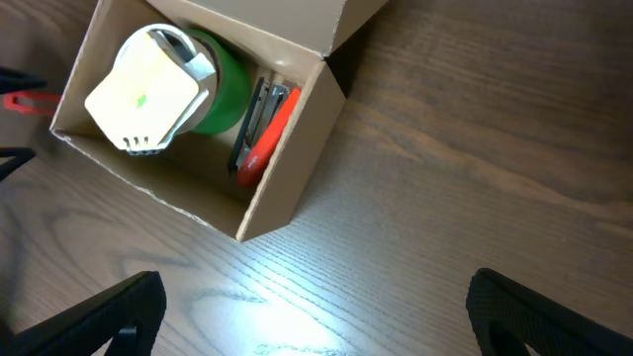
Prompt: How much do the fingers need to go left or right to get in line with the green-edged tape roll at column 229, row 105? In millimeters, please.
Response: For the green-edged tape roll at column 229, row 105: 77mm left.

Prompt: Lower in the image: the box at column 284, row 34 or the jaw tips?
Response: The jaw tips are lower in the image.

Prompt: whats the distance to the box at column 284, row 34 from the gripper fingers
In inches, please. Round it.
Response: Approximately 7in.

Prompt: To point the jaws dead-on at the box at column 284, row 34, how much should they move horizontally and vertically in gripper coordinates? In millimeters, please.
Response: Go 20mm left and 69mm up.

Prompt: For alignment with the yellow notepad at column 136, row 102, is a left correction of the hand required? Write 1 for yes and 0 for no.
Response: 1

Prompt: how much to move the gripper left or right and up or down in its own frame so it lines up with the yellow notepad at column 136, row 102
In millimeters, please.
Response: It's 124mm left and 26mm up.

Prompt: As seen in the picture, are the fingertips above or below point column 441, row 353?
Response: The fingertips appear above point column 441, row 353 in the picture.

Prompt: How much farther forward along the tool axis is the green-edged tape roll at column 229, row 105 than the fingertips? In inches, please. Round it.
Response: About 9in along the axis.

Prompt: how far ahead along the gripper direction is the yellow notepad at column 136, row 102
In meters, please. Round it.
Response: 0.15m forward.

